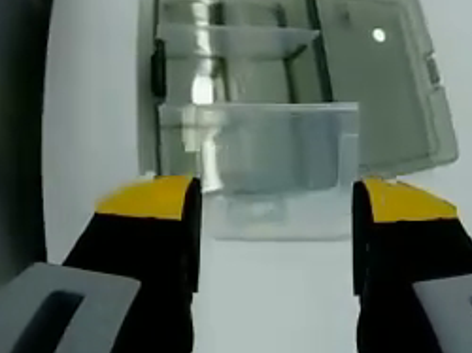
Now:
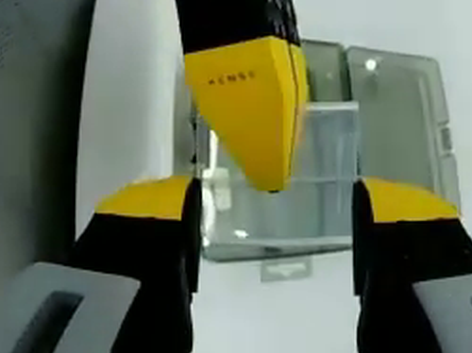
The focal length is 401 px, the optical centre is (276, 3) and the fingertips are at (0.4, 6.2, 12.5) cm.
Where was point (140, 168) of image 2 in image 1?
[105, 121]
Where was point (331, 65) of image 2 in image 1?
out of view
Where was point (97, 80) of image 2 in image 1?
[60, 27]
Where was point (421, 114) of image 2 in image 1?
[403, 45]
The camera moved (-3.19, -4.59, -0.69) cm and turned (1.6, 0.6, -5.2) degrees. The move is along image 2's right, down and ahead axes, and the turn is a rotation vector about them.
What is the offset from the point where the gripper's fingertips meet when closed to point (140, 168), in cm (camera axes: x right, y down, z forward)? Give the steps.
Match in image 1: (105, 121)
Lens distortion: too large to triangulate
Depth ≈ 25.5 cm
Right of the camera ≈ -9.6 cm
Down from the camera ≈ 11.7 cm
Offset = (right, down, depth) - fingertips = (-9.6, 11.7, 25.5) - (0.4, 6.2, 12.5) = (-10.0, 5.5, 13.0) cm
Between the fingers? no
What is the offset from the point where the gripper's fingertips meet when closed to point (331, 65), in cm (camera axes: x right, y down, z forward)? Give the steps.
Match in image 1: out of view, so can't triangulate
Depth ≈ 31.8 cm
Right of the camera = (x - centre x) * depth / focal length = (331 - 276) * 31.8 / 401 = 4.4 cm
Down from the camera = (y - centre y) * depth / focal length = (65 - 3) * 31.8 / 401 = 4.9 cm
Offset = (right, down, depth) - fingertips = (4.4, 4.9, 31.8) - (0.4, 6.2, 12.5) = (4.0, -1.3, 19.3) cm
Between the fingers? no
